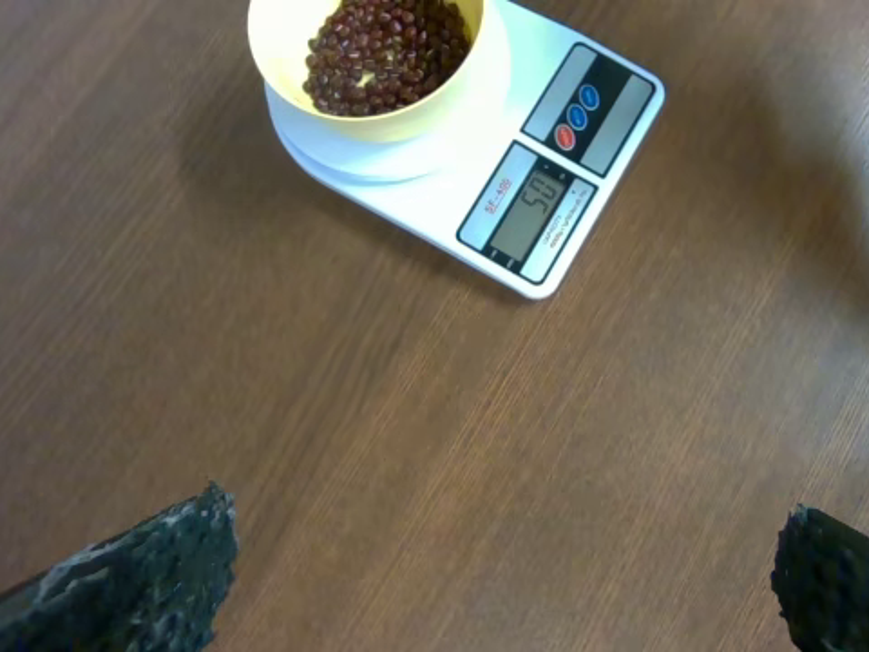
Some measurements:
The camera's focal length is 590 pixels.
For this image, determine the depth of the pale-yellow bowl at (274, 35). In cm, please. Number only.

30.1

Could you tell me the side and height adjustment to line the gripper up with the pale-yellow bowl, in cm?

left: 12.4, up: 7.5

How far are the tips of the gripper jaws from the white scale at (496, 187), in cm? Number only.

26.1

